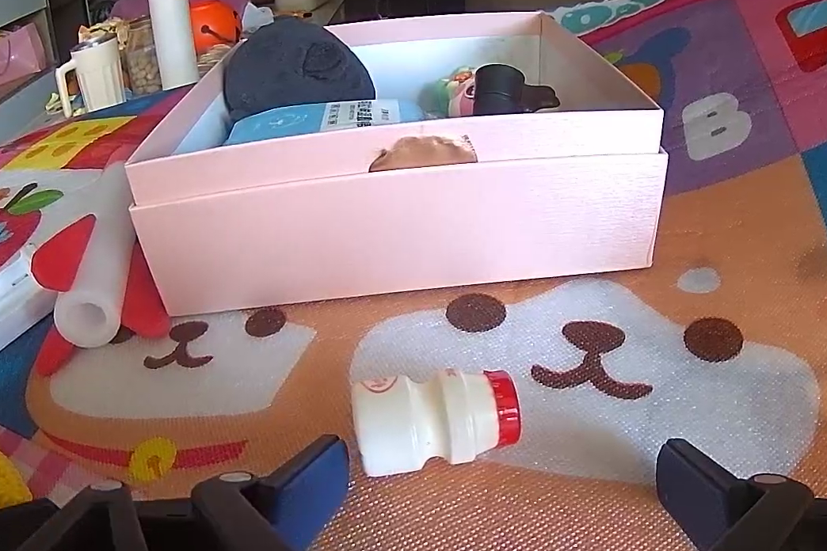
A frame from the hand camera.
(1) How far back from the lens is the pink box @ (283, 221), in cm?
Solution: 19.5
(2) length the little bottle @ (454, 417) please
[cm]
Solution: 4.3
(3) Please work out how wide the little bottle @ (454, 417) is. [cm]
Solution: 2.1
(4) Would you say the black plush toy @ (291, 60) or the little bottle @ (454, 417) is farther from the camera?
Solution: black plush toy
